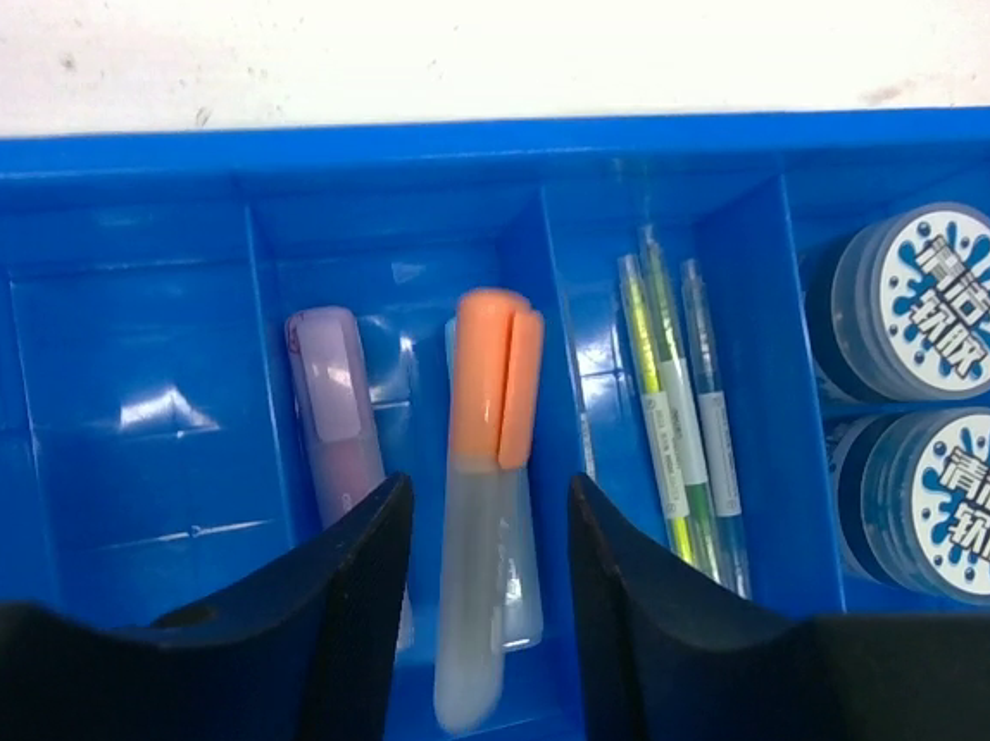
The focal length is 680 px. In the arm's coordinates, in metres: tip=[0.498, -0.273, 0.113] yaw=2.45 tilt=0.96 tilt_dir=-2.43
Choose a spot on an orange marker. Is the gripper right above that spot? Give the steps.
Orange marker: at (490, 495)
Spot straight below the gripper: (449, 512)
Error right in the image ≈ 0.011 m
Error up in the image ≈ 0.005 m
Image right, in the arm's axes = (cos(yaw), sin(yaw)) = (cos(2.45), sin(2.45)) = (-0.770, 0.638)
Image up, in the arm's axes = (-sin(yaw), cos(yaw)) = (-0.638, -0.770)
Move = error right × image right + error up × image up = 0.011 × (-0.770, 0.638) + 0.005 × (-0.638, -0.770) = (-0.012, 0.003) m
Goal = tip + move = (0.498, -0.273) + (-0.012, 0.003) = (0.486, -0.270) m
Length of the move = √((-0.012)² + 0.003²) = 0.012 m
Lined up (within 0.02 m)? 0.012 < 0.02, so yes
